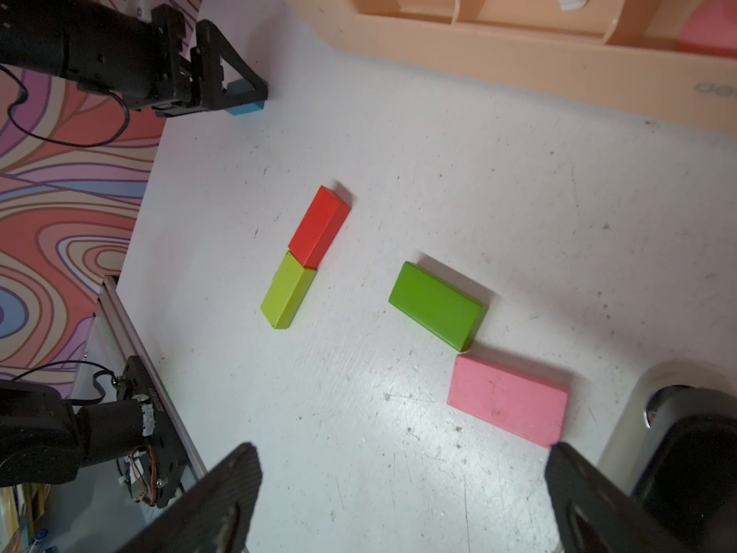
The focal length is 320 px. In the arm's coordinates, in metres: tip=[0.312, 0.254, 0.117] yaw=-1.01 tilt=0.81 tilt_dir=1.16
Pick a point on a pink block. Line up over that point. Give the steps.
Pink block: pixel (508, 399)
Going straight down, the gripper lands at: (495, 408)
Error right in the image ≈ 0.007 m
Error up in the image ≈ 0.005 m
Image right, in the arm's axes = (cos(yaw), sin(yaw)) = (cos(-1.01), sin(-1.01)) = (0.532, -0.847)
Image up, in the arm's axes = (-sin(yaw), cos(yaw)) = (0.847, 0.532)
Move = error right × image right + error up × image up = 0.007 × (0.532, -0.847) + 0.005 × (0.847, 0.532) = (0.008, -0.003) m
Goal = tip + move = (0.312, 0.254) + (0.008, -0.003) = (0.320, 0.251) m
Length of the move = √(0.008² + (-0.003)²) = 0.009 m
Lined up already (within 0.02 m)? 0.009 < 0.02, so yes
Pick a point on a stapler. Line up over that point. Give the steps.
Stapler: pixel (692, 438)
Going straight down, the gripper lands at: (495, 408)
Error right in the image ≈ 0.075 m
Error up in the image ≈ 0.006 m, ignoring height (the point only appears below the landing spot because of the viewpoint)
Image right, in the arm's axes = (cos(yaw), sin(yaw)) = (cos(-1.01), sin(-1.01)) = (0.532, -0.847)
Image up, in the arm's axes = (-sin(yaw), cos(yaw)) = (0.847, 0.532)
Move = error right × image right + error up × image up = 0.075 × (0.532, -0.847) + 0.006 × (0.847, 0.532) = (0.045, -0.060) m
Goal = tip + move = (0.312, 0.254) + (0.045, -0.060) = (0.357, 0.194) m
Length of the move = √(0.045² + (-0.060)²) = 0.075 m
Lined up already (within 0.02 m)? 0.075 ≥ 0.02, so no
